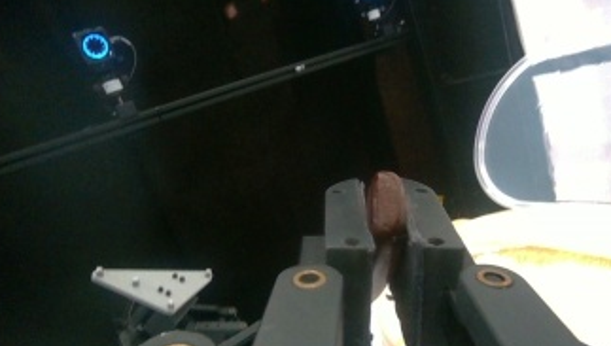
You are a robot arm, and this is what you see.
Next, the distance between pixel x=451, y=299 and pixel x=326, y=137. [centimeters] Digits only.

136.5

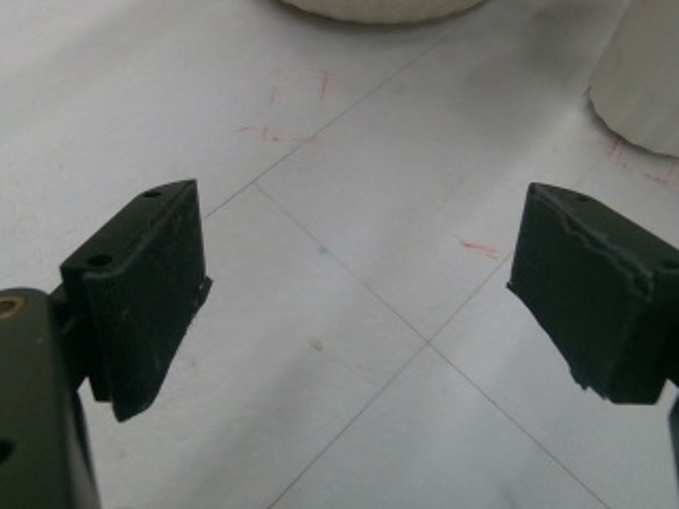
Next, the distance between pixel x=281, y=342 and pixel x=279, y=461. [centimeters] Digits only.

3.6

